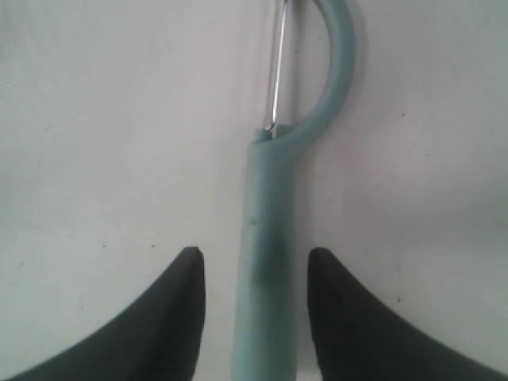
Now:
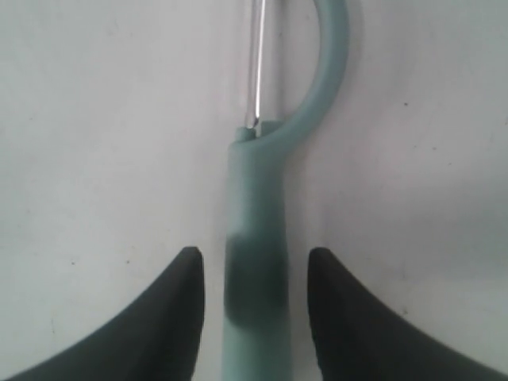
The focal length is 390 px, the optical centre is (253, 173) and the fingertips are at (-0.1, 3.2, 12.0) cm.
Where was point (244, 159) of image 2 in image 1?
[261, 157]
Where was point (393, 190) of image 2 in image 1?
[391, 189]
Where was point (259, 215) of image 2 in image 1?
[272, 206]
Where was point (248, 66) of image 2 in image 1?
[267, 76]
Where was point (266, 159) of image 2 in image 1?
[280, 158]
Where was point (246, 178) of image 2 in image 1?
[262, 173]
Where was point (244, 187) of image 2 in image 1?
[260, 181]
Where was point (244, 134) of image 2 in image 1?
[262, 135]
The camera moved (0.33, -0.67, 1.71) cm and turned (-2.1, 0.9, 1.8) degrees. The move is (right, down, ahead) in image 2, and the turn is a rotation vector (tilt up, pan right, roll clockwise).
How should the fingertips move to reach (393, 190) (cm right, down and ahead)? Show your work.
Match in image 1: (391, 189)
Lens distortion: small
With the camera's turn undone = (391, 189) rotated by (2.1, -0.9, -1.8) degrees = (384, 170)
Disparity in y = 170 − 190 = -20 px
Pixels from centre = 170 − 173 = -3 px
Depth = (focal length × move down − pixels from centre × move ahead) / disparity = (390 × (-0.67) − (-3) × 1.71) / (-20) = (-261.3 − (-5.13)) / (-20) = -256.17 / (-20) = 12.8 cm
Right of the camera = (x − centre x) × depth / focal length = (393 − 253) × 12.8 / 390 = 4.6 cm
Down from the camera = (y − centre y) × depth / focal length = (190 − 173) × 12.8 / 390 = 0.6 cm
From the fingertips = (right, down, depth) − fingertips = (4.6, 0.6, 12.8) − (-0.1, 3.2, 12.0) = (4.7, -2.6, 0.8) cm
Is that point where the fingertips would close? no
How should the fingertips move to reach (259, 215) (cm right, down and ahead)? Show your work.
Match in image 1: (272, 206)
Lens distortion: small
With the camera's turn undone = (272, 206) rotated by (2.1, -0.9, -1.8) degrees = (267, 191)
Disparity in y = 191 − 215 = -24 px
Pixels from centre = 191 − 173 = 18 px
Depth = (focal length × move down − pixels from centre × move ahead) / disparity = (390 × (-0.67) − 18 × 1.71) / (-24) = (-261.3 − 30.78) / (-24) = -292.08 / (-24) = 12.2 cm
Right of the camera = (x − centre x) × depth / focal length = (259 − 253) × 12.2 / 390 = 0.2 cm
Down from the camera = (y − centre y) × depth / focal length = (215 − 173) × 12.2 / 390 = 1.3 cm
From the fingertips = (right, down, depth) − fingertips = (0.2, 1.3, 12.2) − (-0.1, 3.2, 12.0) = (0.3, -1.9, 0.2) cm
Is that point where the fingertips would close? maybe
